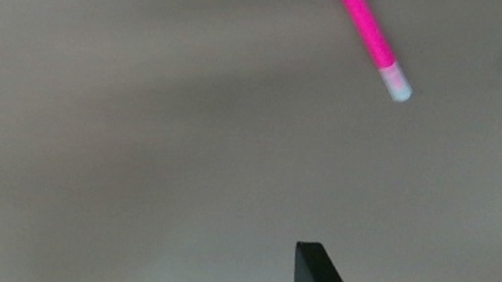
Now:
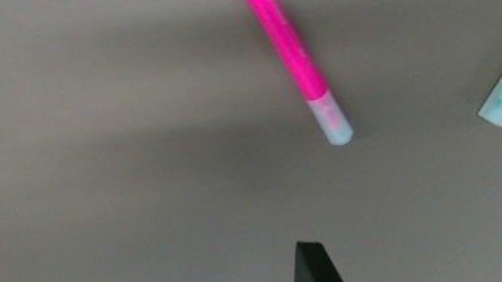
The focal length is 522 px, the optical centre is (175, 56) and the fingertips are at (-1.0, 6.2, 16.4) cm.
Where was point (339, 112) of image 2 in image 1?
[402, 77]
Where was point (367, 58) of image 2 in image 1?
[425, 37]
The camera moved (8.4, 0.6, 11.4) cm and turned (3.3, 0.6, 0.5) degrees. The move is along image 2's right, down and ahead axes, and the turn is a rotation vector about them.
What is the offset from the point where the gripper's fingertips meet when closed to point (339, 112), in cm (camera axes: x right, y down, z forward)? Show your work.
In image 1: (402, 77)
Lens distortion: small
With the camera's turn undone = (402, 77) rotated by (-3.3, -0.6, -0.5) degrees = (397, 105)
Disparity in x = 397 − 339 = 58 px
Pixels from centre = 397 − 175 = 222 px
Depth = (focal length × move right − pixels from centre × move ahead) ÷ disparity = (522 × 8.4 − 222 × 11.4) ÷ 58 = (4384.8 − 2530.8) ÷ 58 = 1854 ÷ 58 = 32.0 cm
Right of the camera = (x − centre x) × depth ÷ focal length = (339 − 175) × 32.0 ÷ 522 = 10.1 cm
Down from the camera = (y − centre y) × depth ÷ focal length = (112 − 56) × 32.0 ÷ 522 = 3.4 cm
From the fingertips = (right, down, depth) − fingertips = (10.1, 3.4, 32.0) − (-1.0, 6.2, 16.4) = (11.1, -2.8, 15.6) cm
Is that point where the fingertips would close? no
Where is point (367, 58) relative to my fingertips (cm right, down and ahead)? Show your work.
In image 1: (425, 37)
Lens distortion: small
With the camera's turn undone = (425, 37) rotated by (-3.3, -0.6, -0.5) degrees = (418, 65)
Disparity in x = 418 − 367 = 51 px
Pixels from centre = 418 − 175 = 243 px
Depth = (focal length × move right − pixels from centre × move ahead) ÷ disparity = (522 × 8.4 − 243 × 11.4) ÷ 51 = (4384.8 − 2770.2) ÷ 51 = 1614.6 ÷ 51 = 31.7 cm
Right of the camera = (x − centre x) × depth ÷ focal length = (367 − 175) × 31.7 ÷ 522 = 11.7 cm
Down from the camera = (y − centre y) × depth ÷ focal length = (58 − 56) × 31.7 ÷ 522 = 0.1 cm
From the fingertips = (right, down, depth) − fingertips = (11.7, 0.1, 31.7) − (-1.0, 6.2, 16.4) = (12.7, -6.1, 15.3) cm
Is that point where the fingertips would close? no
